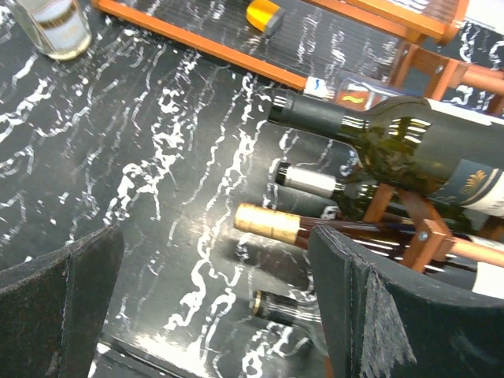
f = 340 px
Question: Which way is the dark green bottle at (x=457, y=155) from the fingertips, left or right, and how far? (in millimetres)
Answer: 173 mm to the right

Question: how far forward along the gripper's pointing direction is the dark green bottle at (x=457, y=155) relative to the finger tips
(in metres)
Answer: 0.096 m

